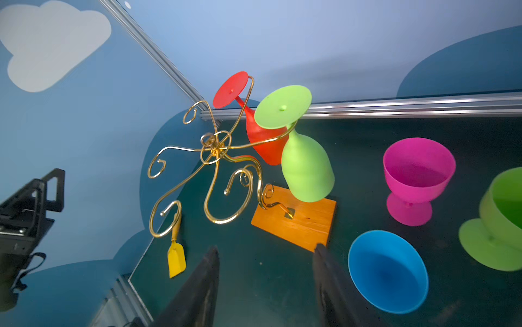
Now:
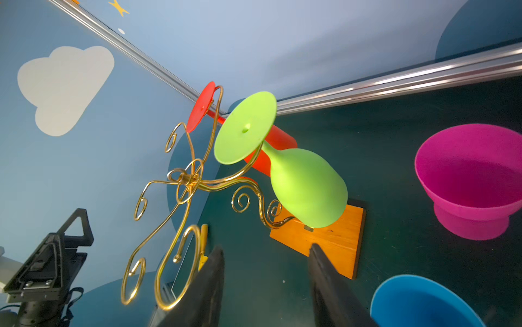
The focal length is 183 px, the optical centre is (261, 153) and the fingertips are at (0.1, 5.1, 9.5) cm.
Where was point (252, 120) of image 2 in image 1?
[288, 103]
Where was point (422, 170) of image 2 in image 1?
[388, 163]
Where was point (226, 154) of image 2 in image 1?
[267, 122]
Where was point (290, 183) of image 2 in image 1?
[300, 158]
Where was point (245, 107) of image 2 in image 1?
[281, 94]
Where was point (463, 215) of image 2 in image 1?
[407, 198]
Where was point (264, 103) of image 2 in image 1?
[300, 92]
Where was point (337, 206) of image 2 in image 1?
[327, 185]
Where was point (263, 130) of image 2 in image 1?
[301, 111]
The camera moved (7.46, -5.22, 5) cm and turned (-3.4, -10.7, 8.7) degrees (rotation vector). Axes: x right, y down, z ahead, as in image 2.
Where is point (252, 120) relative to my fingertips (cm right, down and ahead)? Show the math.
Match in image 1: (288, 103)
Lens distortion: small
Without the rotation = (288, 103) rotated by (3.4, 10.7, -8.7) degrees = (316, 82)
Shift in x = 316 − 252 = 64 px
Pixels from centre = 316 − 261 = 55 px
Depth = (focal length × move right − pixels from centre × move ahead) ÷ shift = (183 × 7.46 − 55 × 5) ÷ 64 = (1365.18 − 275) ÷ 64 = 1090.18 ÷ 64 = 17.0 cm
Right of the camera ≈ -0.8 cm
Down from the camera ≈ -2.9 cm
Offset = (right, down, depth) − fingertips = (-0.8, -2.9, 17.0) − (0.1, 5.1, 9.5) = (-0.9, -8.0, 7.5) cm
Is that point where the fingertips would close? no
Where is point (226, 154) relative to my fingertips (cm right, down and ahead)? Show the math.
Match in image 1: (267, 122)
Lens distortion: small
Without the rotation = (267, 122) rotated by (3.4, 10.7, -8.7) degrees = (296, 107)
Shift in x = 296 − 226 = 70 px
Pixels from centre = 296 − 261 = 35 px
Depth = (focal length × move right − pixels from centre × move ahead) ÷ shift = (183 × 7.46 − 35 × 5) ÷ 70 = (1365.18 − 175) ÷ 70 = 1190.18 ÷ 70 = 17.0 cm
Right of the camera = (x − centre x) × depth ÷ focal length = (226 − 261) × 17.0 ÷ 183 = -3.3 cm
Down from the camera = (y − centre y) × depth ÷ focal length = (154 − 153) × 17.0 ÷ 183 = 0.1 cm
Offset = (right, down, depth) − fingertips = (-3.3, 0.1, 17.0) − (0.1, 5.1, 9.5) = (-3.4, -5.0, 7.5) cm
Is that point where the fingertips would close? no
